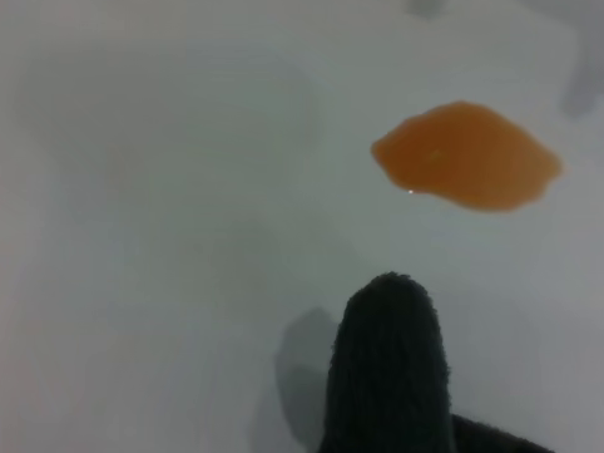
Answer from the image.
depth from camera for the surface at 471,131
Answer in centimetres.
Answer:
29.2 centimetres.
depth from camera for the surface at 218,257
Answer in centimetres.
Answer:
23.4 centimetres.
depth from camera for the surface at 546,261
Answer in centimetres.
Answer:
27.2 centimetres.
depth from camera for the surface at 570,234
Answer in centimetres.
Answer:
28.1 centimetres.
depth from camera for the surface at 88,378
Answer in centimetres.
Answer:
20.4 centimetres.
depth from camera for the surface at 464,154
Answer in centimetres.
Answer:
28.5 centimetres.
